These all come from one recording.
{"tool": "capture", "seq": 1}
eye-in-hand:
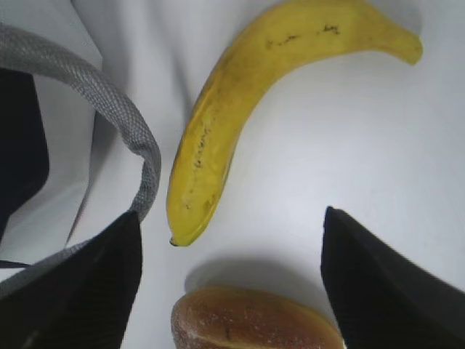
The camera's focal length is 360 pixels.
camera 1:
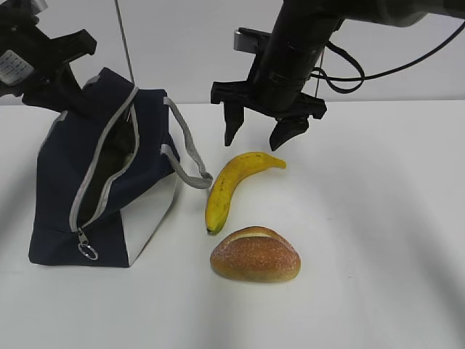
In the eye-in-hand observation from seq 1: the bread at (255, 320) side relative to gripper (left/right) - Right
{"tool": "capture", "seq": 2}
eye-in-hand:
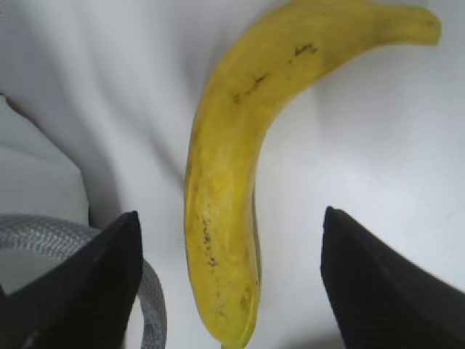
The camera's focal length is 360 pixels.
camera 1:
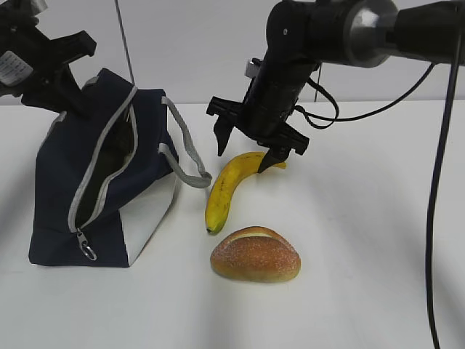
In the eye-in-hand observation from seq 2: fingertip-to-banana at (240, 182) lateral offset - 0.5cm to the right
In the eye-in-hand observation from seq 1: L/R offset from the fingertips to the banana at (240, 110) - 0.7cm to the right
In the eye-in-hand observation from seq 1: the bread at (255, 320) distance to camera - 22.5cm
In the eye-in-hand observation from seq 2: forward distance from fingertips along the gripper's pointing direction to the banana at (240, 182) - 4.4cm
